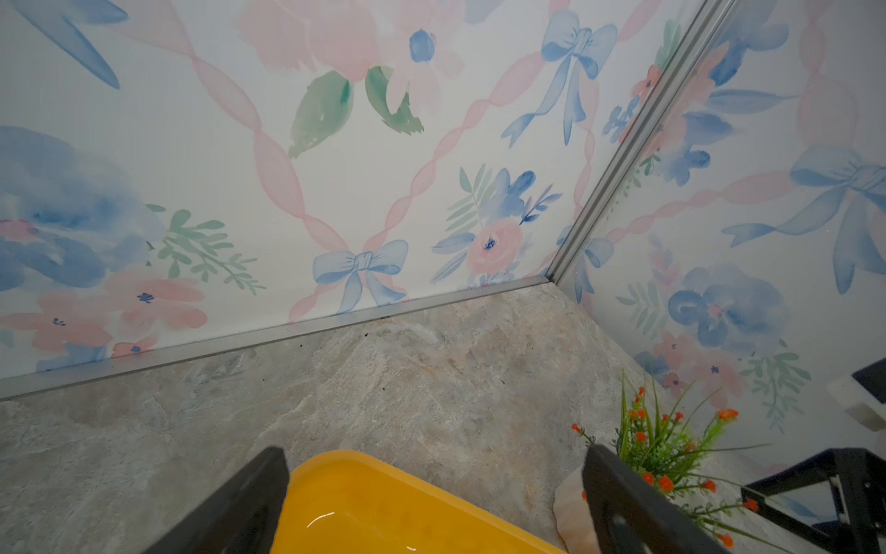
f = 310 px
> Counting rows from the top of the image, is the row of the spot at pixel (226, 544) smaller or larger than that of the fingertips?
Larger
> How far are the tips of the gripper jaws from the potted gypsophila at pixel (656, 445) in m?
0.268 metres
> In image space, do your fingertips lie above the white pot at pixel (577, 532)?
Yes
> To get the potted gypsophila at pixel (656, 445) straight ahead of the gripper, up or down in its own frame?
Down
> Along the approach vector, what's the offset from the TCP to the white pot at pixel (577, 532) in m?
0.112 metres
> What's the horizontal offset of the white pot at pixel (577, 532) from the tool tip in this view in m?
Right 0.144 metres
